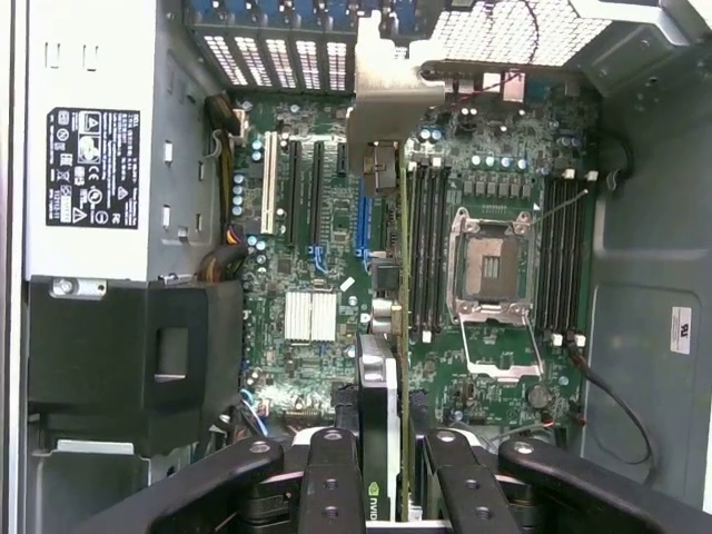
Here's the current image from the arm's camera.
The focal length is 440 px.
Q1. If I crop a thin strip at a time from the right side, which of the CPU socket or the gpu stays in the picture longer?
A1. the gpu

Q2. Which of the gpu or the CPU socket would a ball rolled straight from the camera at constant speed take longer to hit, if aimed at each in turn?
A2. the CPU socket

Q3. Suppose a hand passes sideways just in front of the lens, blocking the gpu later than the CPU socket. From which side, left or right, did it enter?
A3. right

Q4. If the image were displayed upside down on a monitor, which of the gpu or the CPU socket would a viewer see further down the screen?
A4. the CPU socket

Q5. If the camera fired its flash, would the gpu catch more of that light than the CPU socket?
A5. yes

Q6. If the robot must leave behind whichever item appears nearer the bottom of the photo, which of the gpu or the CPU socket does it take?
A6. the CPU socket

